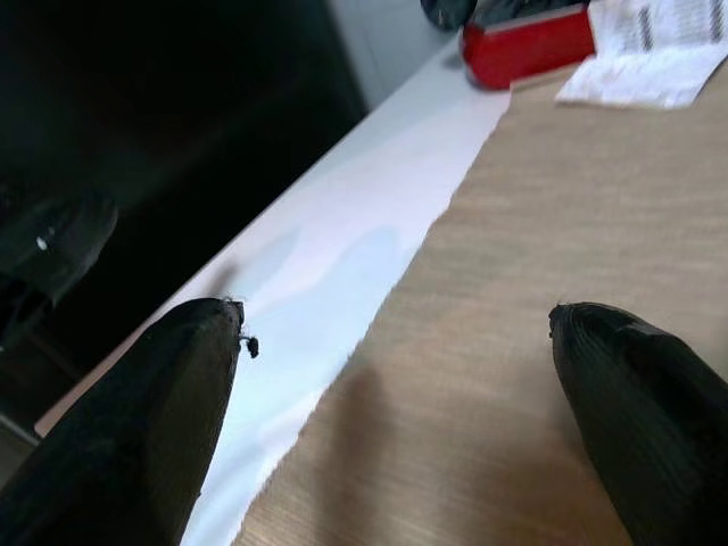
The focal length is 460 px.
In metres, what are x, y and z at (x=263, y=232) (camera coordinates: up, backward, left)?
(0.023, -0.303, 0.064)

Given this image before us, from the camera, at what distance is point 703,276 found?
0.478ft

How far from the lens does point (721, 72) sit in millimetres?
238

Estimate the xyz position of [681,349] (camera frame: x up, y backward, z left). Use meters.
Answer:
(-0.013, -0.071, -0.050)

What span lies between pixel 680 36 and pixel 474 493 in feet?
0.92

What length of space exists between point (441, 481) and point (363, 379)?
4.9 cm

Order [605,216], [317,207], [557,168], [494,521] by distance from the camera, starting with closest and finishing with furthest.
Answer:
[494,521] < [605,216] < [557,168] < [317,207]

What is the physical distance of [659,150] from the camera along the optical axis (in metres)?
0.21

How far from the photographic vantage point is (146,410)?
0.06m

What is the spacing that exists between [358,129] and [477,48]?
0.12 meters

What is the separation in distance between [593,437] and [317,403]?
0.333ft

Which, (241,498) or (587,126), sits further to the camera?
(587,126)

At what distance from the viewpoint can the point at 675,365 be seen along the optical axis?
2.69 inches

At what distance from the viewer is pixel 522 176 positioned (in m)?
0.23

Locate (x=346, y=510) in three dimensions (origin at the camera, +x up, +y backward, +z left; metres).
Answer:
(-0.068, -0.129, 0.004)

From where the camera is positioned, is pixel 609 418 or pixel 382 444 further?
pixel 382 444

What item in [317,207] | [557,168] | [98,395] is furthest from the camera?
[317,207]

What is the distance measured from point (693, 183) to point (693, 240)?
0.04m

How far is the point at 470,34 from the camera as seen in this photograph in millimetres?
355

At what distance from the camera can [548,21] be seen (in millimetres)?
301

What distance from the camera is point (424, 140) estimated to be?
32.2cm

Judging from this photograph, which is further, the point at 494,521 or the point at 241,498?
the point at 241,498

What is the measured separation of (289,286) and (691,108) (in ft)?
0.71
